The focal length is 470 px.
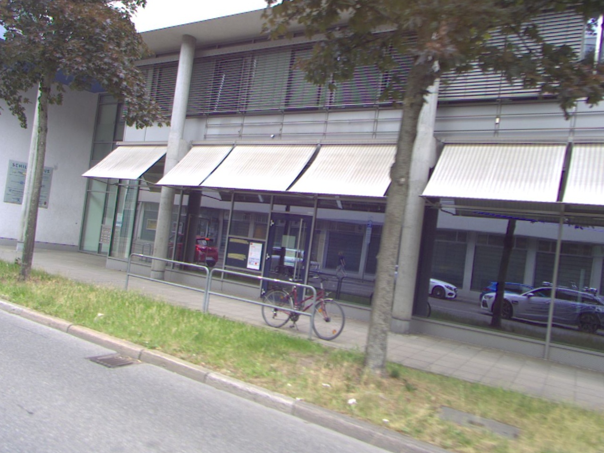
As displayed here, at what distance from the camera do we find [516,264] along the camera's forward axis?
20055 millimetres

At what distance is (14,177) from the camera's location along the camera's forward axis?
64.3ft

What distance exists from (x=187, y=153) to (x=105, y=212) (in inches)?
345

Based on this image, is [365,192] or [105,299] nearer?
[105,299]

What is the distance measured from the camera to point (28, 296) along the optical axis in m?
7.75

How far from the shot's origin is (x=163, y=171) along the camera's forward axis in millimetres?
13647

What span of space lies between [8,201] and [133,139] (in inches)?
310

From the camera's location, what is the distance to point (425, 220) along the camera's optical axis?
1056 centimetres

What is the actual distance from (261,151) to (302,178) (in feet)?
4.52

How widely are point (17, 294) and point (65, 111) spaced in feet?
49.7

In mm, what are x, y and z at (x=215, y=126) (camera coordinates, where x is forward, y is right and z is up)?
(13837, -2555, 2840)

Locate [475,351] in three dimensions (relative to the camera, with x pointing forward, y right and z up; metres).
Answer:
(8.75, 3.28, -2.29)

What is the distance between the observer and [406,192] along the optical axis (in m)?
5.55

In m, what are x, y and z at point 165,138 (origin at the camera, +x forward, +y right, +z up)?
(14.86, -4.34, 2.69)

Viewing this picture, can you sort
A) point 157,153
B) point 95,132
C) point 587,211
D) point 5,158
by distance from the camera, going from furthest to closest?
point 95,132, point 5,158, point 157,153, point 587,211

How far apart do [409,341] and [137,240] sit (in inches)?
432

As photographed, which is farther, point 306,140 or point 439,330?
point 306,140

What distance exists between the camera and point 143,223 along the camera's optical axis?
54.3 feet

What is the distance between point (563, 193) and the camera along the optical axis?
918 centimetres

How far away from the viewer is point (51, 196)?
67.0 feet

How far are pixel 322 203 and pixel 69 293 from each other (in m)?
7.01

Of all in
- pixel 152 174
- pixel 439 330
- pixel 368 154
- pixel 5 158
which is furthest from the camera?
pixel 5 158

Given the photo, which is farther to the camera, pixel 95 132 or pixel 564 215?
pixel 95 132
